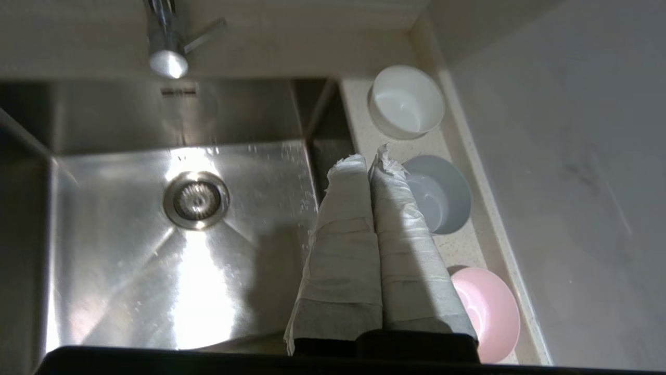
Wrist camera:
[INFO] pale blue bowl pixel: [445, 196]
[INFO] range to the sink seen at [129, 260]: 586 mm.
